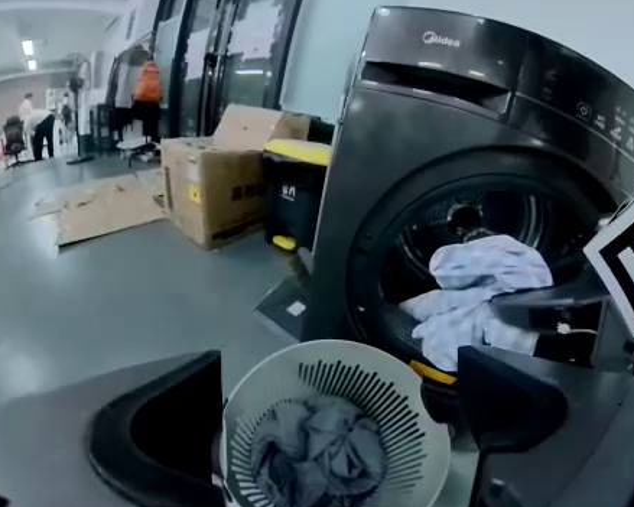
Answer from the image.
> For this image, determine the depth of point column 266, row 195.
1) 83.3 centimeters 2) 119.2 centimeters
2) 119.2 centimeters
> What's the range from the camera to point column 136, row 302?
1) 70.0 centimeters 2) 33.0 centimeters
1) 70.0 centimeters
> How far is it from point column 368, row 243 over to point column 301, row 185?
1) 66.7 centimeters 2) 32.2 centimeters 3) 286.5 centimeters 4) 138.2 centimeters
1) 66.7 centimeters
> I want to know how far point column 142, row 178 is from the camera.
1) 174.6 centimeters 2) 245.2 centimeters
1) 174.6 centimeters
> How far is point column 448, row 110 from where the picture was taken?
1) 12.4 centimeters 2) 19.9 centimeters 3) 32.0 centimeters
2) 19.9 centimeters
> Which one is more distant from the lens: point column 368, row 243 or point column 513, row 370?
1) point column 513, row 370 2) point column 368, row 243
2) point column 368, row 243
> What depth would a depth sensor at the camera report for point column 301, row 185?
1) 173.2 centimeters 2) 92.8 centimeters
2) 92.8 centimeters
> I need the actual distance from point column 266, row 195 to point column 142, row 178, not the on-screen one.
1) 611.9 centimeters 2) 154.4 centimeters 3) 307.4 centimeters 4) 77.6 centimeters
2) 154.4 centimeters
